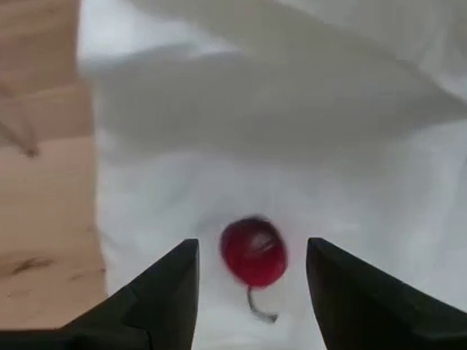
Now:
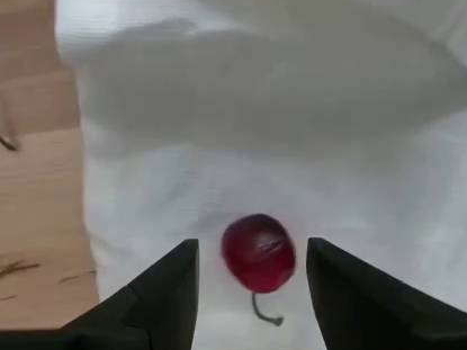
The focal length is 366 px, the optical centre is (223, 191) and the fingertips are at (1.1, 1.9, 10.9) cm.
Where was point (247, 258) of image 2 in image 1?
[243, 256]
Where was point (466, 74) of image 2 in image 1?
[439, 92]
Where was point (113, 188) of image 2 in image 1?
[122, 191]
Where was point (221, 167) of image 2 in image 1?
[220, 172]
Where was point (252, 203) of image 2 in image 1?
[248, 205]
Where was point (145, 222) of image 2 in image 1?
[151, 222]
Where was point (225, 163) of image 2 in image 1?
[224, 169]
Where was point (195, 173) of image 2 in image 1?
[197, 178]
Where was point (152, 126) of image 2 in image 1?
[159, 135]
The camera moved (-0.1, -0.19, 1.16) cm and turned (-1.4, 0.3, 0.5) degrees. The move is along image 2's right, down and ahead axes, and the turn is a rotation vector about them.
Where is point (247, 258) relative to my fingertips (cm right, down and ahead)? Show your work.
Match in image 1: (243, 256)
Lens distortion: small
Without the rotation = (243, 256) rotated by (1.4, -0.3, -0.5) degrees = (242, 247)
Disparity in y = 247 − 258 = -11 px
Pixels from centre = 247 − 191 = 56 px
Depth = (focal length × move down − pixels from centre × move ahead) / disparity = (366 × (-0.19) − 56 × 1.16) / (-11) = (-69.54 − 64.96) / (-11) = -134.5 / (-11) = 12.2 cm
Right of the camera = (x − centre x) × depth / focal length = (247 − 223) × 12.2 / 366 = 0.8 cm
Down from the camera = (y − centre y) × depth / focal length = (258 − 191) × 12.2 / 366 = 2.2 cm
Offset = (right, down, depth) − fingertips = (0.8, 2.2, 12.2) − (1.1, 1.9, 10.9) = (-0.3, 0.3, 1.3) cm
Would the fingertips close on that exact spot? maybe
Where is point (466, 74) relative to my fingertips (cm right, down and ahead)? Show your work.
Match in image 1: (439, 92)
Lens distortion: small
Without the rotation = (439, 92) rotated by (1.4, -0.3, -0.5) degrees = (437, 81)
Disparity in x = 437 − 466 = -29 px
Pixels from centre = 437 − 223 = 214 px
Depth = (focal length × move right − pixels from centre × move ahead) / disparity = (366 × (-0.1) − 214 × 1.16) / (-29) = (-36.6 − 248.24) / (-29) = -284.84 / (-29) = 9.8 cm
Right of the camera = (x − centre x) × depth / focal length = (466 − 223) × 9.8 / 366 = 6.5 cm
Down from the camera = (y − centre y) × depth / focal length = (74 − 191) × 9.8 / 366 = -3.1 cm
Offset = (right, down, depth) − fingertips = (6.5, -3.1, 9.8) − (1.1, 1.9, 10.9) = (5.4, -5.0, -1.1) cm
Would the fingertips close on that exact spot? no
